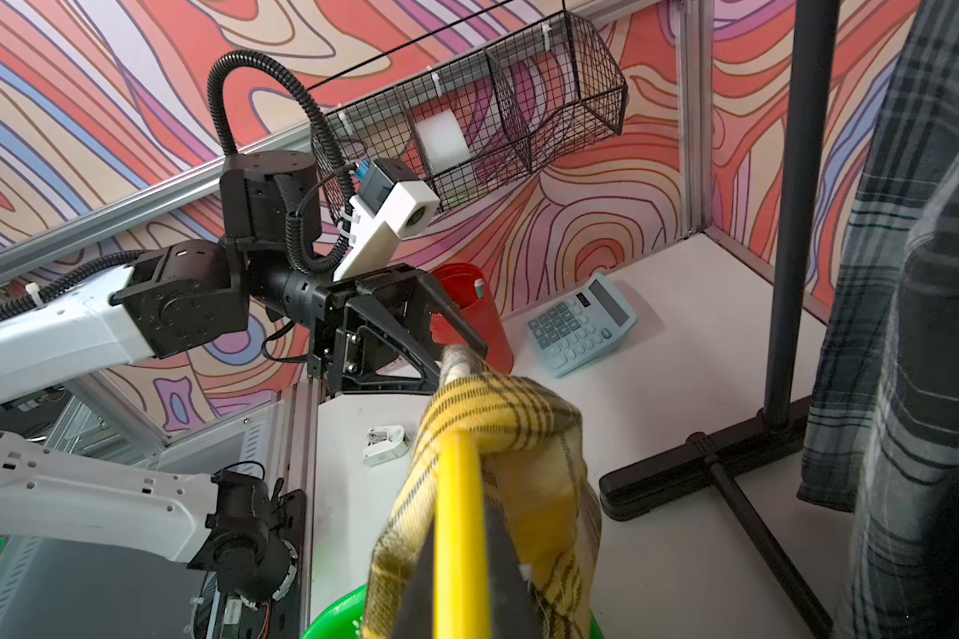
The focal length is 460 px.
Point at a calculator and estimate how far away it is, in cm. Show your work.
Position in the image: (579, 330)
Edge pixels: (541, 356), (622, 297)
Size in the image = √((622 - 541)² + (356 - 297)²) = 100 px
True size ≈ 14.5 cm
Depth = focal length × true size / size in the image = 460 × 14.5 / 100 = 66.7 cm
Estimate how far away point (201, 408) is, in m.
0.80
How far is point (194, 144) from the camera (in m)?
0.60
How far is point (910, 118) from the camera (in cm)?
25.3
